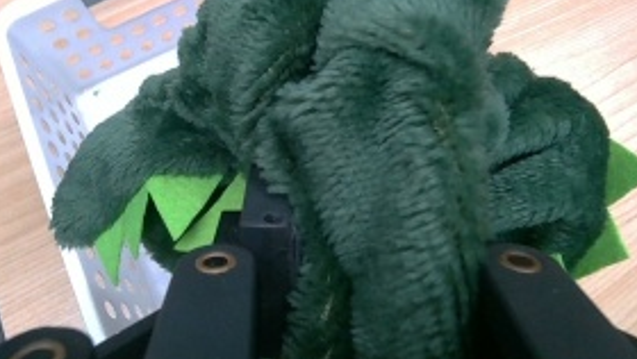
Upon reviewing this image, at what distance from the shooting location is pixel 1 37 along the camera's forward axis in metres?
0.235

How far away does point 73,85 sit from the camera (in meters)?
0.296

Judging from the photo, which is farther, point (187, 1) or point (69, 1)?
point (187, 1)

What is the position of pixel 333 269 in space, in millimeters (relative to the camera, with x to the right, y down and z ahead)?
(2, 13, 73)

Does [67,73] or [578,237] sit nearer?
[578,237]

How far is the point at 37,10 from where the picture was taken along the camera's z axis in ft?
0.797

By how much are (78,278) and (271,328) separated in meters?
0.151

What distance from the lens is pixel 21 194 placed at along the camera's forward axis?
287 millimetres

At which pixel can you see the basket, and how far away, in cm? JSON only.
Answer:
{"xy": [51, 55], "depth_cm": 26.7}

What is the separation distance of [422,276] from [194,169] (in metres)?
0.059

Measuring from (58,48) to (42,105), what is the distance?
0.045m

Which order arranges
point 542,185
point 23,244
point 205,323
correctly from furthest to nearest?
point 23,244
point 542,185
point 205,323

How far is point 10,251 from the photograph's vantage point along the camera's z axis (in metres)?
0.276

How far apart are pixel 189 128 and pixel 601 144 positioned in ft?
0.277

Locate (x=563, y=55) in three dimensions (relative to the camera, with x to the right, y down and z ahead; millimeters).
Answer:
(155, -79, 318)

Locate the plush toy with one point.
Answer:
[374, 112]

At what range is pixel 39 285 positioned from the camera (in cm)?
27.0

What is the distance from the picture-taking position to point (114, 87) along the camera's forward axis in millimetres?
306

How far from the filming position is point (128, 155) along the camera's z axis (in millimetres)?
106
